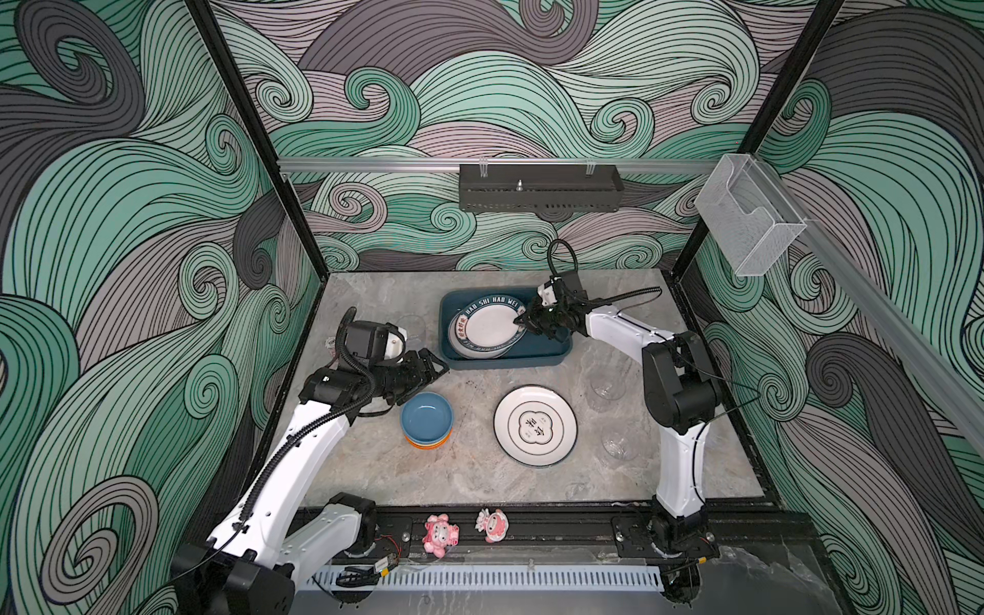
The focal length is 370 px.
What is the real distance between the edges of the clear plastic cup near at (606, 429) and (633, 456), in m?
0.081
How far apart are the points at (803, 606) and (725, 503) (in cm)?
18.7
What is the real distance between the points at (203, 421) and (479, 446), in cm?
57.8
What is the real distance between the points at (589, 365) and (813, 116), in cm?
73.2
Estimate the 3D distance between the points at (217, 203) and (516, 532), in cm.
93.4
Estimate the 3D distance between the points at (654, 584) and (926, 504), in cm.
44.3
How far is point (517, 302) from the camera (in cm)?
101.8
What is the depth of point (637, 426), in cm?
90.9
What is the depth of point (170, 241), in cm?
67.4
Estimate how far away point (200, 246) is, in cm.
74.3
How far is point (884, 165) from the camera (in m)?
0.643
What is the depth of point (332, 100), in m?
0.876
